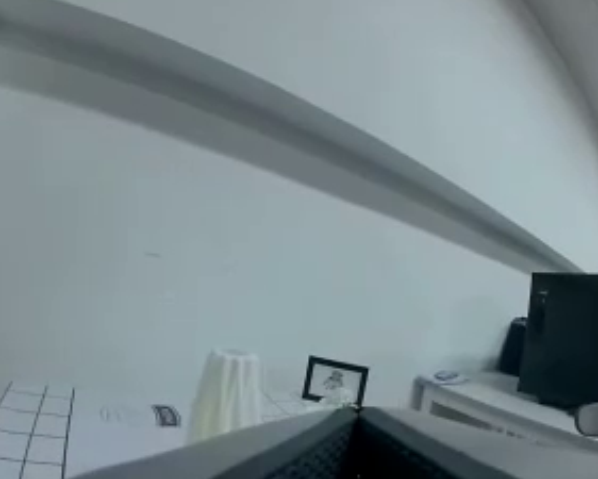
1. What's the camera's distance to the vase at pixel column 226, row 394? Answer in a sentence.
Looking through the camera, the vase at pixel column 226, row 394 is about 11 inches away.
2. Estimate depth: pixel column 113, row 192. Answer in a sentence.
Relative to the camera, pixel column 113, row 192 sits at a depth of 27 inches.
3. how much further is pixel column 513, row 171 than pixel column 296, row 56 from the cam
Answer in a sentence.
From the camera, pixel column 513, row 171 is more distant than pixel column 296, row 56 by 20 inches.
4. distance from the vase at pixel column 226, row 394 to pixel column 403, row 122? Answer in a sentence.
The vector from the vase at pixel column 226, row 394 to pixel column 403, row 122 has a length of 35 inches.
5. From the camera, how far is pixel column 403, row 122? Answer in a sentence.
The distance between the lens and pixel column 403, row 122 is 36 inches.
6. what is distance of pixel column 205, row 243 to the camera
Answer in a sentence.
As far as I can tell, pixel column 205, row 243 is 31 inches from the camera.
